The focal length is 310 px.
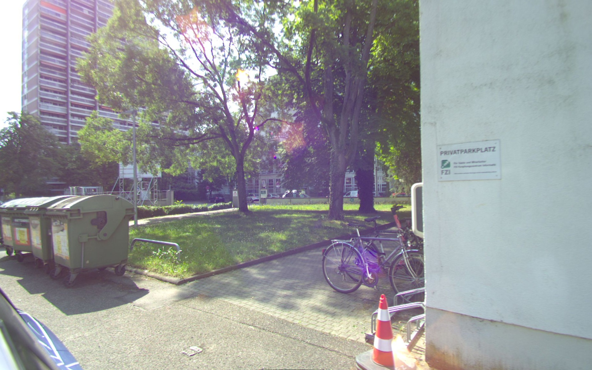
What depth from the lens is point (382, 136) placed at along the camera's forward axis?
48.2 ft

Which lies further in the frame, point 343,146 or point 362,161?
point 343,146

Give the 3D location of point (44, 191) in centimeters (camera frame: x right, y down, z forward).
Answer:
(-5294, 150, 6592)

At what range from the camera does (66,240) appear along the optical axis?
5.11 metres

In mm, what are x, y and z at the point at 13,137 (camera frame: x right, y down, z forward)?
(-34441, -5540, 38080)

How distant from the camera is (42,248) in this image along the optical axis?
5621 millimetres

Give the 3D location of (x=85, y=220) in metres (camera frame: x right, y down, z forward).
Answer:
(-2.75, 0.48, 4.11)

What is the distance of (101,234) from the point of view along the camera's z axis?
4196 millimetres

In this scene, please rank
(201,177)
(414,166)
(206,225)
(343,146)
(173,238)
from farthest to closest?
(201,177) > (414,166) > (343,146) > (206,225) > (173,238)

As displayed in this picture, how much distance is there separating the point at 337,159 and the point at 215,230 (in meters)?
9.29

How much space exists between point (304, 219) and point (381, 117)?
610 centimetres

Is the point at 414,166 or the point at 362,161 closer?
the point at 362,161

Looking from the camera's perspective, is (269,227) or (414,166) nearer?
(269,227)

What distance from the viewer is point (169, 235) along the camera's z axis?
33.3ft

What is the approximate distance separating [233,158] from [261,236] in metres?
12.9

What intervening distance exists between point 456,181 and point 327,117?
45555 millimetres

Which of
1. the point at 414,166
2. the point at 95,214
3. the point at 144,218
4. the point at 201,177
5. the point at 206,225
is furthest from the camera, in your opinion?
the point at 201,177

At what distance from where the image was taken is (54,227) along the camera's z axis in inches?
199

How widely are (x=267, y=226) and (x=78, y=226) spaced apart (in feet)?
23.9

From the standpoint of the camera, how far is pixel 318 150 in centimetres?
2074

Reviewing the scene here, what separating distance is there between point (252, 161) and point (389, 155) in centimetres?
795

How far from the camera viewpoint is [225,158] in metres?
20.3

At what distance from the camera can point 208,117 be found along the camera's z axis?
1492cm
